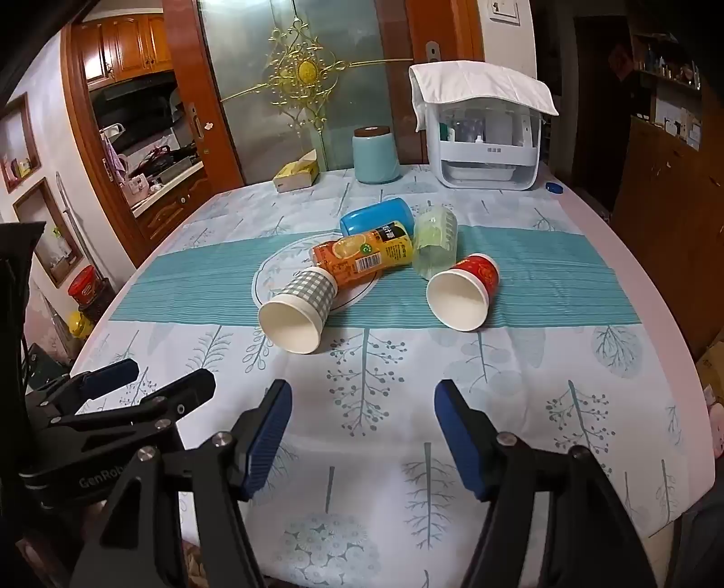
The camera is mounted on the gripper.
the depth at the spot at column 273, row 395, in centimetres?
10.1 cm
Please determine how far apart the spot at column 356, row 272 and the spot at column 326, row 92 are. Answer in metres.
0.626 m
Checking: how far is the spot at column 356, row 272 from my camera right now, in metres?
0.342 m
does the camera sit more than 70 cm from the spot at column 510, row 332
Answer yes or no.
no
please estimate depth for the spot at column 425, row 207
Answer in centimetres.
50.3 cm
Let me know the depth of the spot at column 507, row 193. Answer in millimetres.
524 mm
